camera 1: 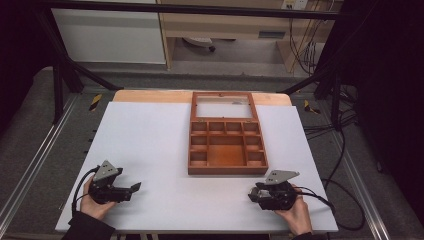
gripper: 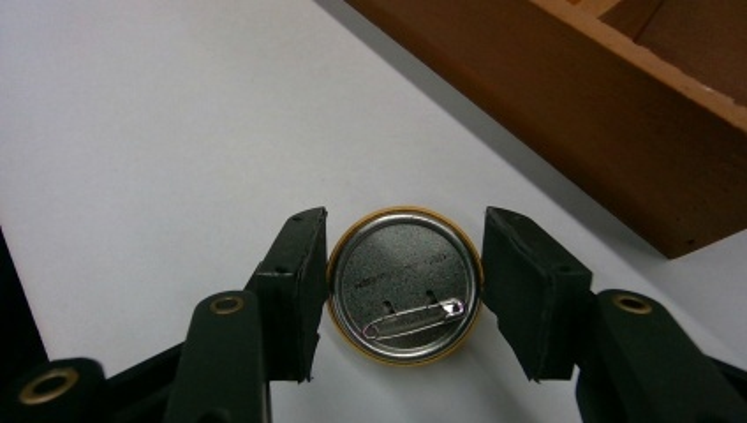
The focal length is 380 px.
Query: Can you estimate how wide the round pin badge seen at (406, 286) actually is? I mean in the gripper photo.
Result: 0.036 m
